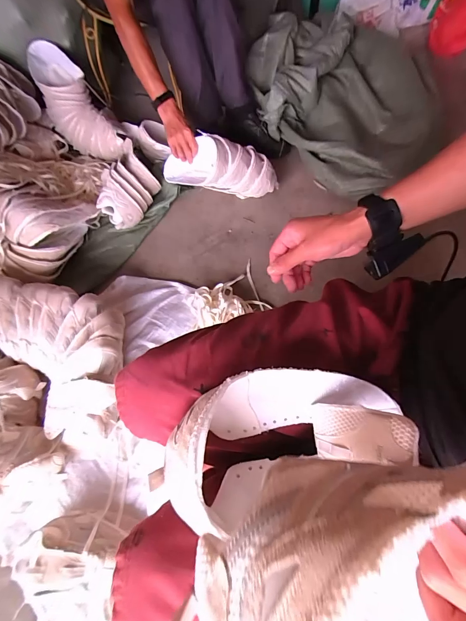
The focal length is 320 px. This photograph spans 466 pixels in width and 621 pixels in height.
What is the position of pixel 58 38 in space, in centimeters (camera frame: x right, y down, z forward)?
(-62.6, -97.9, 114.8)

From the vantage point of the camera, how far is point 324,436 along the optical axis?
322 millimetres

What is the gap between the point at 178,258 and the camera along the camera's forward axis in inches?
40.42

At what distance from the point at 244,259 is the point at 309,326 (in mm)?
665

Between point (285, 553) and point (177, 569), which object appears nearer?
point (285, 553)

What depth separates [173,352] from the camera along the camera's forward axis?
35.8 cm

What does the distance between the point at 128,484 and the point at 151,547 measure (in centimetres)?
48.2

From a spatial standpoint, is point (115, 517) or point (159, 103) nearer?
point (115, 517)

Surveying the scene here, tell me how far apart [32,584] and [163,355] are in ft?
1.800

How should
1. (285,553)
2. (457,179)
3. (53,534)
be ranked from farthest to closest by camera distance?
(53,534) → (457,179) → (285,553)

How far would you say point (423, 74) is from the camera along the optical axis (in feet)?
4.206

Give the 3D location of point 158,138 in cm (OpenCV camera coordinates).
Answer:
(-27.6, -63.8, 118.4)

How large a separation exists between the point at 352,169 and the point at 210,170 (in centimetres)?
45.3

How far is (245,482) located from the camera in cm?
33.4

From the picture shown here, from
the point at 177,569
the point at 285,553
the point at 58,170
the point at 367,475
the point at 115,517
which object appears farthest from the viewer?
the point at 58,170

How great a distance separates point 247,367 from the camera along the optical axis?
1.137 feet

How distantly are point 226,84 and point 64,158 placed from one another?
649 mm

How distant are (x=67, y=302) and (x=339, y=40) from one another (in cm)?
127.3

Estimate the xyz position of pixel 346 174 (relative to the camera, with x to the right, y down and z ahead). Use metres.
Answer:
(0.360, -0.431, 1.009)

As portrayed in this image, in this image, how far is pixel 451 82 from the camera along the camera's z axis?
4.307 feet

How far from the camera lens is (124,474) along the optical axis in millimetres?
731

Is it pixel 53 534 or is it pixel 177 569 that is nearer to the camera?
pixel 177 569

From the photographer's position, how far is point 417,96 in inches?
48.28
